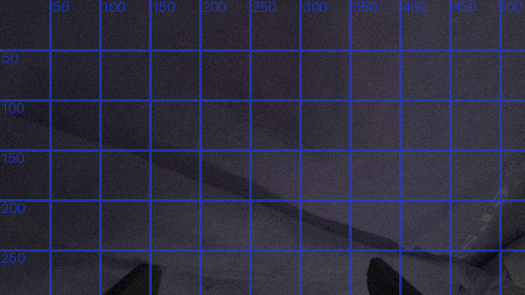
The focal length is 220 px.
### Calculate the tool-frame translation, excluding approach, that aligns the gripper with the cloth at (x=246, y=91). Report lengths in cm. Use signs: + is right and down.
(-0.6, -6.6)

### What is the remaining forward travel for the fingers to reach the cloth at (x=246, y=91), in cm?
3.2

